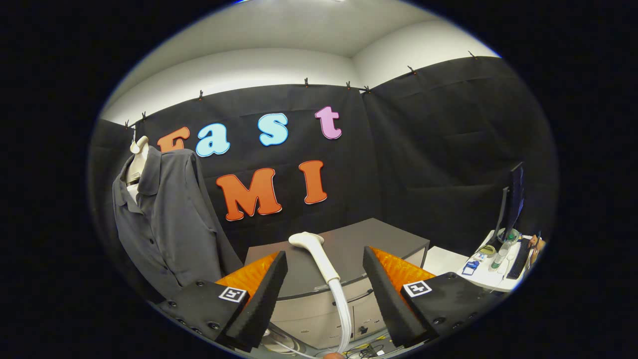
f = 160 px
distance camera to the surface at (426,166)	96.3 centimeters
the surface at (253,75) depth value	106.6 centimeters
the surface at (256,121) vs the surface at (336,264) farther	The surface at (256,121)
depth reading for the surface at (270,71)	112.4 centimeters
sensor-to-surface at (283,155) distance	110.9 centimeters
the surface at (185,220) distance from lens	29.9 centimeters
